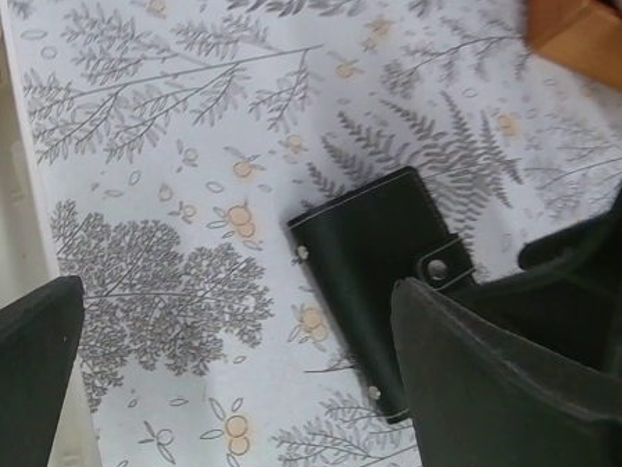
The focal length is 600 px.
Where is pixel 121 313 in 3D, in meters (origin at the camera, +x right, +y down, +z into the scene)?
(-0.082, 0.034, 0.252)

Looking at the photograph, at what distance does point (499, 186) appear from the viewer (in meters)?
0.36

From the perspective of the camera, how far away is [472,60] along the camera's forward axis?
374 mm

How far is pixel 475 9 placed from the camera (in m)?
0.39

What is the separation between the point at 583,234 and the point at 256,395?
15.9 cm

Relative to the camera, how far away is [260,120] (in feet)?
1.00

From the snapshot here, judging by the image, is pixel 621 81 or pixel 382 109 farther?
pixel 621 81

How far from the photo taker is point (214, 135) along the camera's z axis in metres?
0.29

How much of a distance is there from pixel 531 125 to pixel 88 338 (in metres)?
0.29

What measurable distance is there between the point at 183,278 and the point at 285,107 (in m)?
0.11

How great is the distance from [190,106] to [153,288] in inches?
3.65

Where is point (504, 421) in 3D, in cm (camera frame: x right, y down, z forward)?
(2.8, 2.8, 9.2)

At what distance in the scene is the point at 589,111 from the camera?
40.3cm

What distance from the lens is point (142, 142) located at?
27.5 cm

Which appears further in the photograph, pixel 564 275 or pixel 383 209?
pixel 383 209

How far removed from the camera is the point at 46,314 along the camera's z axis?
118 mm

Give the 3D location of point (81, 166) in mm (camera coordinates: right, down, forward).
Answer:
(-105, -31, 260)

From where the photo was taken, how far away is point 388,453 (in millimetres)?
286

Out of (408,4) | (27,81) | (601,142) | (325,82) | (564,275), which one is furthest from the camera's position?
(601,142)

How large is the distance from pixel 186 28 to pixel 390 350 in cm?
18.9

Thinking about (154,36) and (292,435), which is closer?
(292,435)

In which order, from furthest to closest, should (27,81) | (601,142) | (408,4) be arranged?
(601,142) → (408,4) → (27,81)

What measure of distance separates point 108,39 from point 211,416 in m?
0.18
